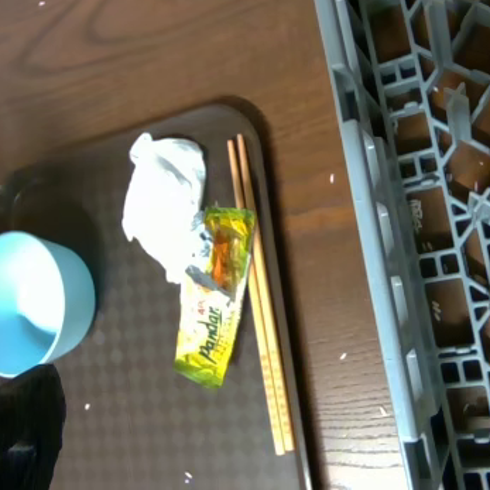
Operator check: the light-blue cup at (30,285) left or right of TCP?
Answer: Left
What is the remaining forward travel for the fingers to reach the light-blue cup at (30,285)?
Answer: ~29.2 cm
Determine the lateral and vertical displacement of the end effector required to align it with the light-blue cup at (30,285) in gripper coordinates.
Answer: 25.6 cm to the left and 14.9 cm down
